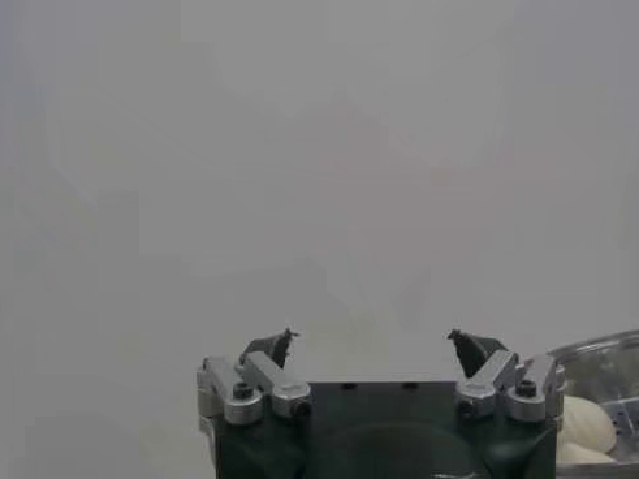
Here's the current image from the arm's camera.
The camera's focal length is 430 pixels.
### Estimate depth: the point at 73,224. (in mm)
Approximately 662 millimeters.

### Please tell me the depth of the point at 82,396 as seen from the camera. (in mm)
Approximately 647 millimeters.

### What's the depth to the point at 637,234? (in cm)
Approximately 71.6 centimeters.

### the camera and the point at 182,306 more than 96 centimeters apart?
No.

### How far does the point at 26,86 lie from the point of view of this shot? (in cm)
Approximately 66.9 centimeters.

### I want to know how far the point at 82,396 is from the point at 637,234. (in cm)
Approximately 94.3 centimeters.

